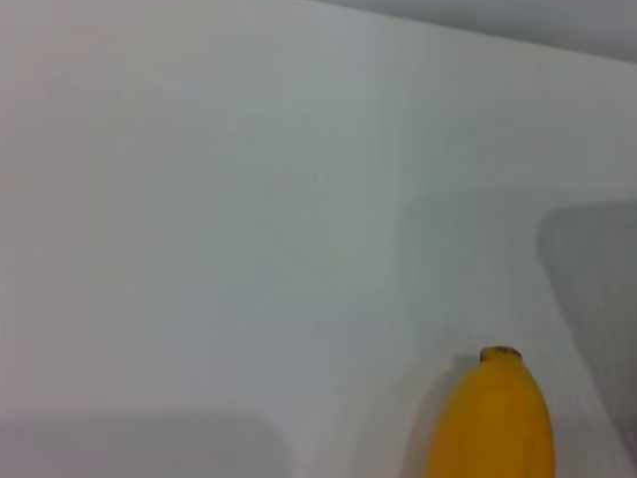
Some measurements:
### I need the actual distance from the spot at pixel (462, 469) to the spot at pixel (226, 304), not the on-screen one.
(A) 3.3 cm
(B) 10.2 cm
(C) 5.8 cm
(B)

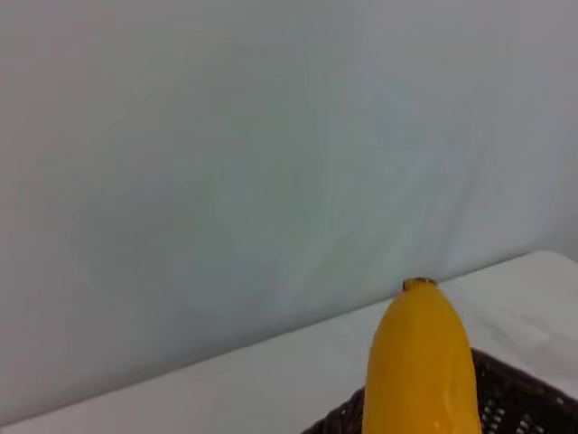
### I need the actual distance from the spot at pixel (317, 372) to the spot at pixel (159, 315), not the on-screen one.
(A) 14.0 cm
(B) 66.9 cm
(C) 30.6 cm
(A)

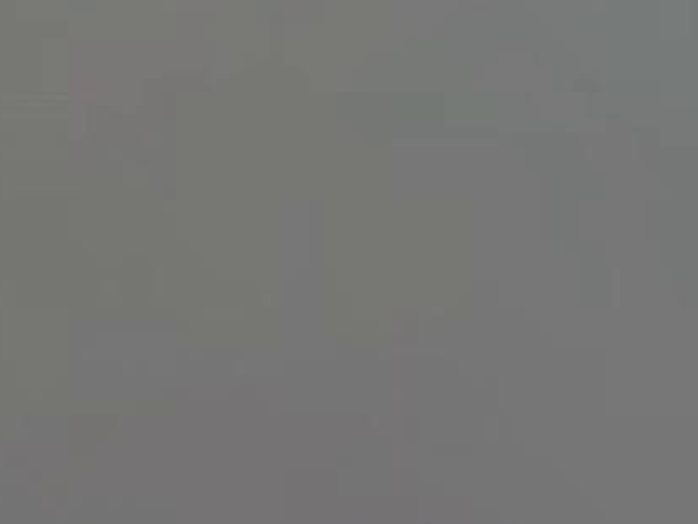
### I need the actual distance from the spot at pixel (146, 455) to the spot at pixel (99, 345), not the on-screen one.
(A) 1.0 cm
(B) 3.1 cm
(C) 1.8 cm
(B)

